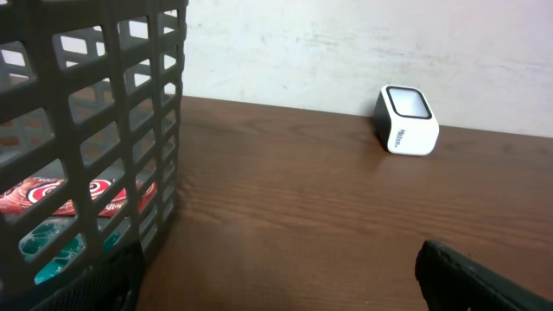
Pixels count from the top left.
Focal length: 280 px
In this image, is the small white barcode scanner narrower than 7.9 inches? Answer yes or no.
Yes
Say the depth of the small white barcode scanner. No need to be exact.
19 inches
